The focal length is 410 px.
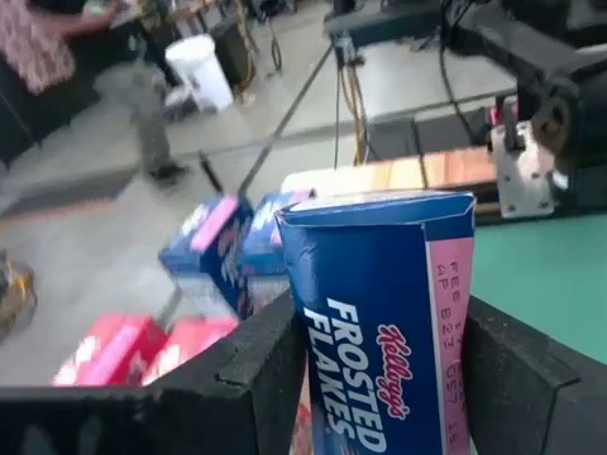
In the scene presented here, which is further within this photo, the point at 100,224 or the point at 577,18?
the point at 100,224

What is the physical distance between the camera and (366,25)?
76.0 cm

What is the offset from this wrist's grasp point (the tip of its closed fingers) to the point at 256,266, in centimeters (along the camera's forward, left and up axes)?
(15.8, 4.9, -0.5)

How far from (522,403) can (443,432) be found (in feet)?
0.076

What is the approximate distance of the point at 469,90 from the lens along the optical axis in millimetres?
2528

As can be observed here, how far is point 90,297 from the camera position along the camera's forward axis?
222.3 centimetres

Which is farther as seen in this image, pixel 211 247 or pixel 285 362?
pixel 211 247

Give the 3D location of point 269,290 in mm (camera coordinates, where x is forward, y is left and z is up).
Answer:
(276, 22, -42)

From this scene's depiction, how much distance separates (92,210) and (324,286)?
3.383 m

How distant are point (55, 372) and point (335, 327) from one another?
218.5 cm

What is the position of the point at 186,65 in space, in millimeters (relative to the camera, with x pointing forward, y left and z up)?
(3663, 1011, 1414)

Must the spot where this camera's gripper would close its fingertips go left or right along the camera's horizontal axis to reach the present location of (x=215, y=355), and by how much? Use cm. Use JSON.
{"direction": "left", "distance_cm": 3.4}

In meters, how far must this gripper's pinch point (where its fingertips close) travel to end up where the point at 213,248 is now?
0.205

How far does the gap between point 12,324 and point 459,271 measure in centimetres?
278.2

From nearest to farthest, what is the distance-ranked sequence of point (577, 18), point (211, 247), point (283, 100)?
point (211, 247)
point (577, 18)
point (283, 100)

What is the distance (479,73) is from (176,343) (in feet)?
9.629

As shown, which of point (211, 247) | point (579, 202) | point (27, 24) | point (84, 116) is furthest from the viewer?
point (84, 116)

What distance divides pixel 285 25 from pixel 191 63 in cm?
202.8

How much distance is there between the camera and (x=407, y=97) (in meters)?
2.787

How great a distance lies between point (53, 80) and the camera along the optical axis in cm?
503.9

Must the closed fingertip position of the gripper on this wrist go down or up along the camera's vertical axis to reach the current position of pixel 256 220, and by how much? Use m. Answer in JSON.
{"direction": "up", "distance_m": 0.025}

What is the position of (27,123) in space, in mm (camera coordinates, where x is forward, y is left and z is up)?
(4781, 3050, 1155)

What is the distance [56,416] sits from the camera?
37 millimetres

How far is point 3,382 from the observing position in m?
1.948

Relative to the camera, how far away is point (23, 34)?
4.766 m

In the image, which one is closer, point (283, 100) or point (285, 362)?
point (285, 362)

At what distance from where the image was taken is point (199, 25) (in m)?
4.419
